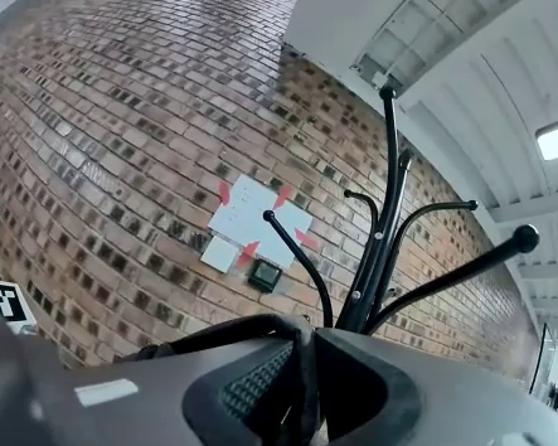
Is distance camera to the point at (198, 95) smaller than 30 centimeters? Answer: No
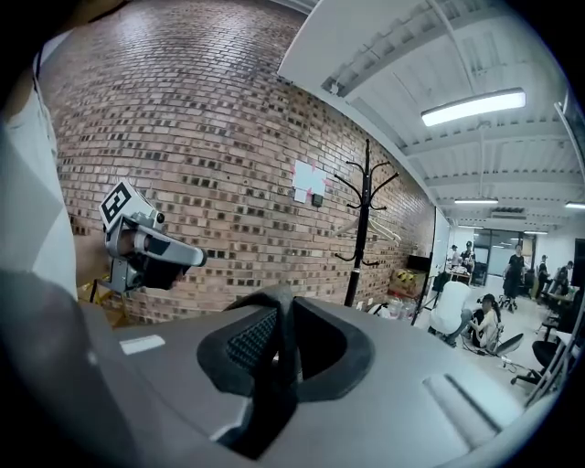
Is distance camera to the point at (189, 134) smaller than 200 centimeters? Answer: Yes
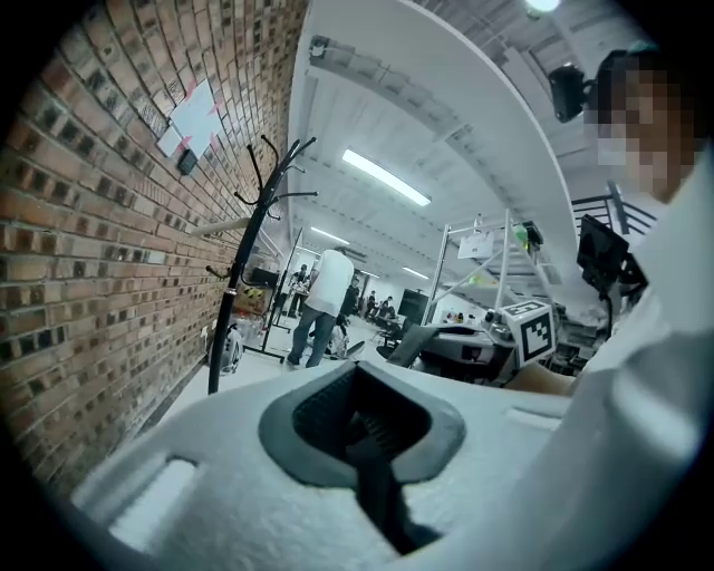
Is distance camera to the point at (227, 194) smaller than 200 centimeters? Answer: Yes
